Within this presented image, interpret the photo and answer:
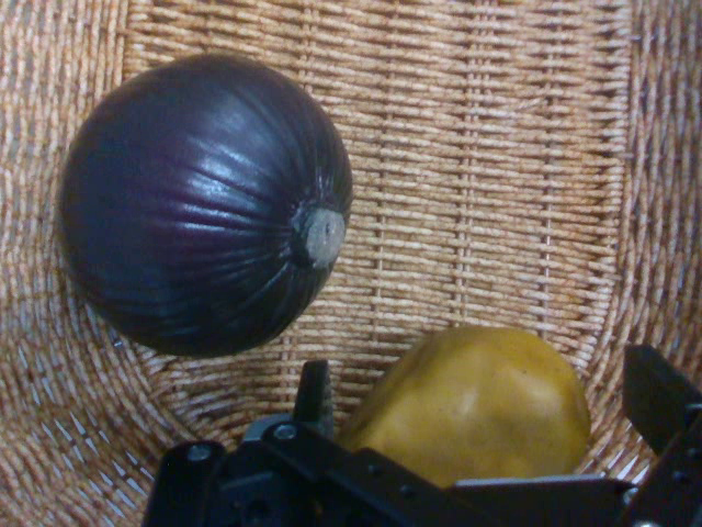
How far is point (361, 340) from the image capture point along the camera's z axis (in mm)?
226

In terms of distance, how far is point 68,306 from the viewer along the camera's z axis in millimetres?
212

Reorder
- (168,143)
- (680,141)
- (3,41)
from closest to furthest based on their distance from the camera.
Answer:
(168,143) → (3,41) → (680,141)

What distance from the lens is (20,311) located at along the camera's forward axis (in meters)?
0.20

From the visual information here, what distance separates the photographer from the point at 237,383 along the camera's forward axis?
0.22 meters

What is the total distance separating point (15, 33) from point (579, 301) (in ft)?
0.66

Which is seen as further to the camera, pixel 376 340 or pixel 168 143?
pixel 376 340

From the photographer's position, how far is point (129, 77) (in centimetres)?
22.1

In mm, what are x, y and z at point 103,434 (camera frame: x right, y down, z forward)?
(-77, 54, 209)

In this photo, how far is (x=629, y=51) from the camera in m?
0.23

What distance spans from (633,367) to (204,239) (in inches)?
4.24

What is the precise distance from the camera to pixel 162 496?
109 mm

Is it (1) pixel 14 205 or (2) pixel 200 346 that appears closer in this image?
(2) pixel 200 346

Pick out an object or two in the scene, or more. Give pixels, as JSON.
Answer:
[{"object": "yellow-brown fruit", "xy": [477, 400]}]

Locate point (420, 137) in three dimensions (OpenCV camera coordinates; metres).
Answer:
(0.024, -0.043, 0.230)

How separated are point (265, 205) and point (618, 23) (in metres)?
0.15

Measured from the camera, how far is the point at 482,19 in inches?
9.12

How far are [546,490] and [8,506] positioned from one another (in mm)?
144
